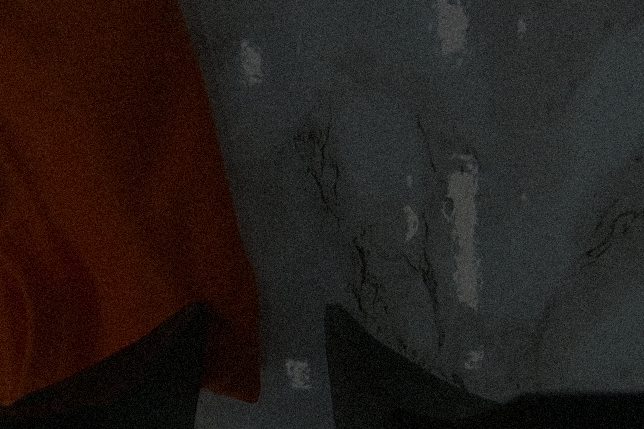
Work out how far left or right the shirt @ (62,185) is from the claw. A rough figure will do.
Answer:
Left by 6 centimeters
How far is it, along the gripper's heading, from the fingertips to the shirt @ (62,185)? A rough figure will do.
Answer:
~2 centimeters
